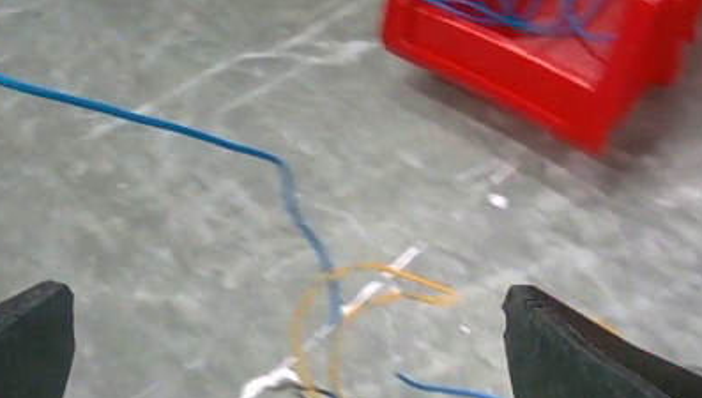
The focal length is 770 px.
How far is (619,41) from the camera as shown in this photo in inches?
11.52

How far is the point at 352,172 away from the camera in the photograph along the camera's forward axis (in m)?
0.382

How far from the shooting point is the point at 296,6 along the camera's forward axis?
44.1 cm

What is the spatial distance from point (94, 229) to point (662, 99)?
29.6 centimetres

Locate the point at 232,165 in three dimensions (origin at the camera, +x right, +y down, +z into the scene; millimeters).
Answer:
(-64, -18, 408)

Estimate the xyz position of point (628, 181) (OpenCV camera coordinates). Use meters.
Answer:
(0.119, -0.008, 0.336)

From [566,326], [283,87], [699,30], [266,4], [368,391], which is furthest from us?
[266,4]

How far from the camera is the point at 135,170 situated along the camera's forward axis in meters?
0.429

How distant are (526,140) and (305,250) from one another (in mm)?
116

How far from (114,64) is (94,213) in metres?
0.102

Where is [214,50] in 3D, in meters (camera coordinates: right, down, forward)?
(-0.080, -0.087, 0.447)

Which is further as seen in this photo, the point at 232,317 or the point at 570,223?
the point at 232,317

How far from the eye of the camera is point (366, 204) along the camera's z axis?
371 mm

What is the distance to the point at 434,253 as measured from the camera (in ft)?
1.149

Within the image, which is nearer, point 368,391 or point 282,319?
point 368,391

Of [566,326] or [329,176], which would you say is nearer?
[566,326]

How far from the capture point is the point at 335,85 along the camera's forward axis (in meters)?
0.408

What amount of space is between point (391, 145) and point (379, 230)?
4.5 centimetres

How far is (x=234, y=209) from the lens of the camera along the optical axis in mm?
396

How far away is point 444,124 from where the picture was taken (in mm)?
376

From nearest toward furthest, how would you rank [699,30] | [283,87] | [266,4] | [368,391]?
[368,391] → [699,30] → [283,87] → [266,4]

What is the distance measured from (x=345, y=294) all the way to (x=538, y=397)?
0.758 ft

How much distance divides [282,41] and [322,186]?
0.099m
